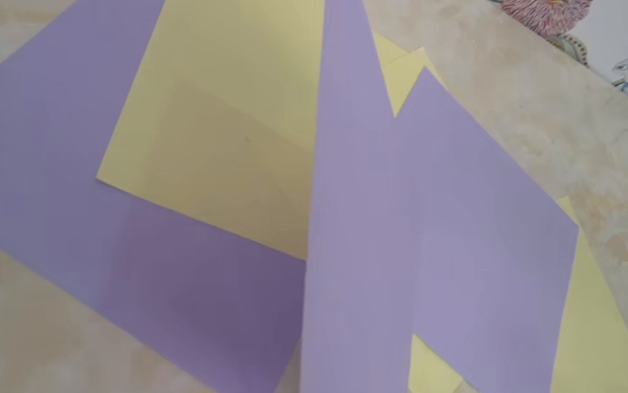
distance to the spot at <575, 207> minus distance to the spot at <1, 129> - 8.6 inches.
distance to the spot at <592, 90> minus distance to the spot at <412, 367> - 10.2 inches.
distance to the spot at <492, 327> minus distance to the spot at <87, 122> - 3.4 inches.
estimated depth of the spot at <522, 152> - 16.4 inches.
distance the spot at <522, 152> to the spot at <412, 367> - 9.2 inches.
